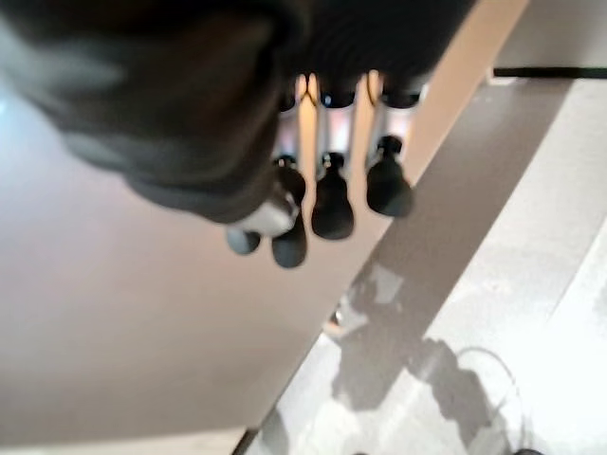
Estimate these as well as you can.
- Could you estimate how far the spot at [230, 243] is from the camera, in cm?
- 13.2 centimeters
- How far into the scene is the spot at [267, 139], counting from the camera, in cm?
- 6.6 centimeters
- Estimate how far the spot at [406, 65] lies from the spot at [285, 63] in the physical scene. Give it in cm.
- 3.0 centimeters
- How far off is the spot at [285, 63] from whoever took this picture, in cm?
- 6.0 centimeters
